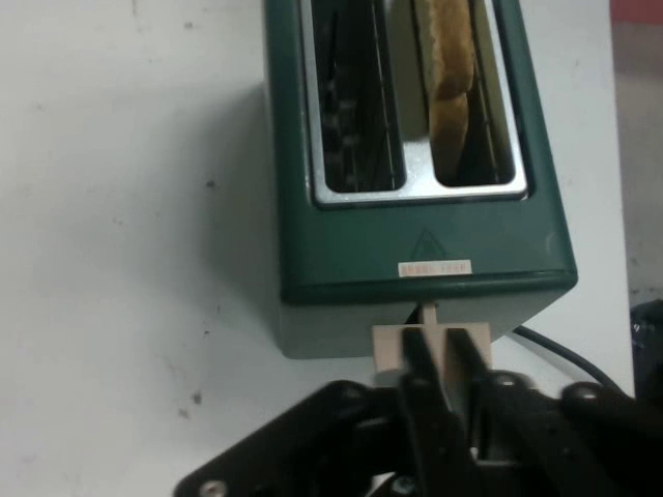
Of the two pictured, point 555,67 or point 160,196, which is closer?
point 160,196

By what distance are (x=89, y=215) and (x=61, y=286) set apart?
5.2 cm

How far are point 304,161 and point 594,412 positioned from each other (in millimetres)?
177

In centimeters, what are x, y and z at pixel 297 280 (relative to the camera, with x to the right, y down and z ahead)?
(-1.4, 1.4, 26.3)

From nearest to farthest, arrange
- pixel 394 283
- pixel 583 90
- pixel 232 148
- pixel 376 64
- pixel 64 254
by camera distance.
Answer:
pixel 394 283 < pixel 376 64 < pixel 64 254 < pixel 232 148 < pixel 583 90

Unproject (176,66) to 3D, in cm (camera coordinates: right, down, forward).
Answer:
(-11.9, -13.9, 48.2)

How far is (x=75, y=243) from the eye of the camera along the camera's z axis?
1.418 ft

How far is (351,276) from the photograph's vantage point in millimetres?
263

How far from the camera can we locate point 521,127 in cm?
29.3

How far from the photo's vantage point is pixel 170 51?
1.594ft

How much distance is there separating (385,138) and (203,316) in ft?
0.62

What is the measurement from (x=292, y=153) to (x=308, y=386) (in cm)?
18.6

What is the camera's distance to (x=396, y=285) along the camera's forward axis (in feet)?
0.87

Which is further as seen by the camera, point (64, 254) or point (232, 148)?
point (232, 148)

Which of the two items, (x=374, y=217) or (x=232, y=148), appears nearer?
(x=374, y=217)

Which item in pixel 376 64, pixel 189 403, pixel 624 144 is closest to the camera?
pixel 376 64

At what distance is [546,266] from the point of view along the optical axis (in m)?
0.27

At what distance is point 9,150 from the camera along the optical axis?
45.2 centimetres

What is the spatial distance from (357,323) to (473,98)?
12.7 centimetres

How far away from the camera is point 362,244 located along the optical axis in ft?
0.88

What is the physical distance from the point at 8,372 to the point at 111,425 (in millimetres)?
75

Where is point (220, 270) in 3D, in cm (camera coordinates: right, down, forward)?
(-7.7, 1.6, 43.1)

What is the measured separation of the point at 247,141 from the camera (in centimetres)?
46.5
